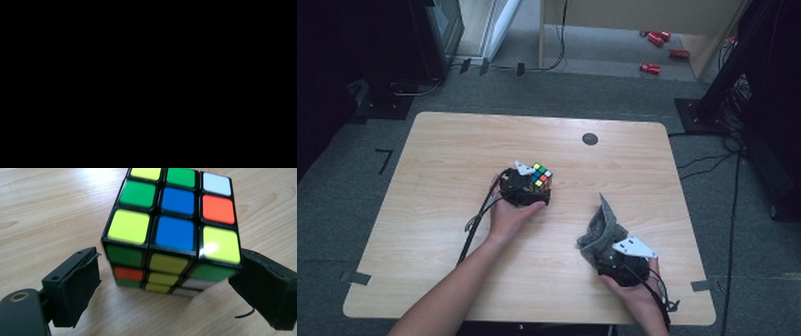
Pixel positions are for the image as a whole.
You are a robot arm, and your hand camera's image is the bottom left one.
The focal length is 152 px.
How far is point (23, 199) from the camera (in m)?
0.134
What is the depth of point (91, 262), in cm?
7.8
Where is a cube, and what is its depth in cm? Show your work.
Pixel: (172, 231)
Edge pixels: (104, 232), (238, 232)
Apparent size = 238 - 104 = 134 px
True size ≈ 5.3 cm
Distance = focal length · true size / apparent size = 152 · 5.3 / 134 = 6.0 cm
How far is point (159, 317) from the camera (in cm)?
9.9
